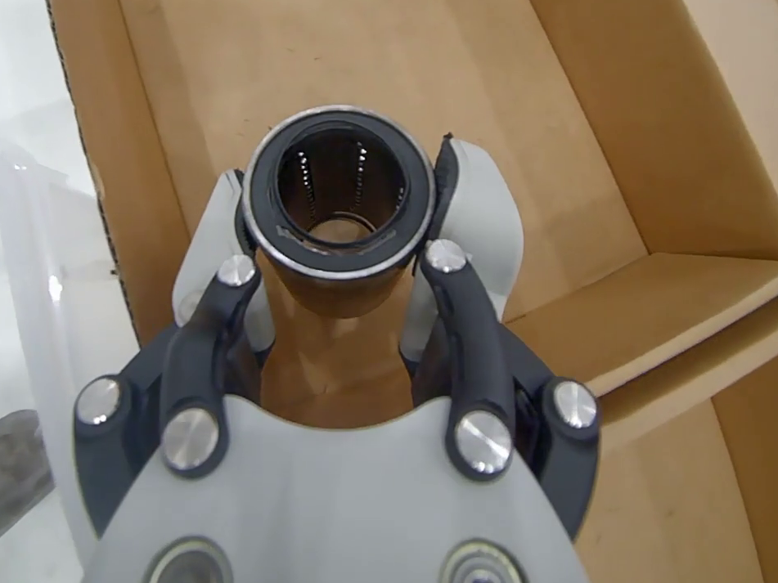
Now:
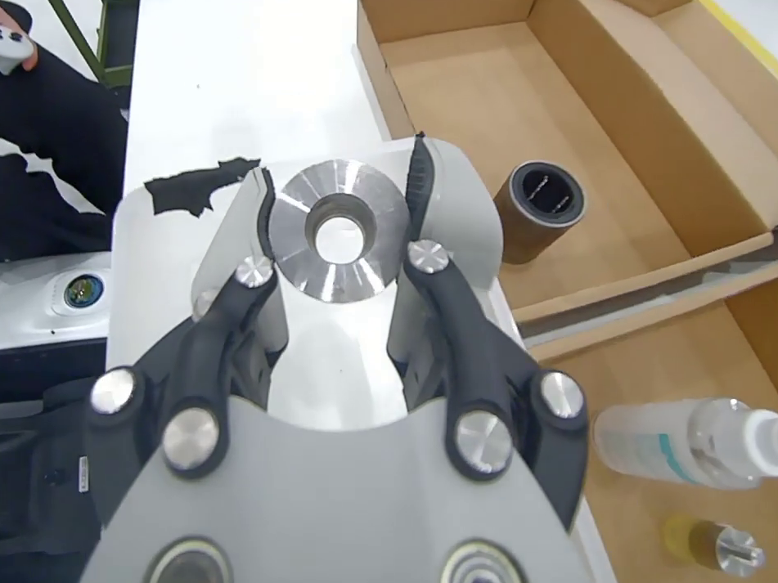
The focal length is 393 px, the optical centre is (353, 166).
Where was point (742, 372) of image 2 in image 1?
[685, 424]
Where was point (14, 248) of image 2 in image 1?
out of view
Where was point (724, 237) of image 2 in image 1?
[709, 235]
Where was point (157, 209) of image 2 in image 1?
out of view
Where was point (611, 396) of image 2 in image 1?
hidden
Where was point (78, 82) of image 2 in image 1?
out of view
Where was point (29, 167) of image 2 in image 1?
out of view
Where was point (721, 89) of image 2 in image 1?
out of view
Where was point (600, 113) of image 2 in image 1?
out of view
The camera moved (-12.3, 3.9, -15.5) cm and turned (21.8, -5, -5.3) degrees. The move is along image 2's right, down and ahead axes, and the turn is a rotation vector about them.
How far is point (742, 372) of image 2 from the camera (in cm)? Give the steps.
Match in image 1: (685, 424)
Lens distortion: too large to triangulate
Estimated depth ≈ 24.7 cm
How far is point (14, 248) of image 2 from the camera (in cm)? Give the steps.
Match in image 1: out of view, so can't triangulate
Estimated depth ≈ 52.2 cm
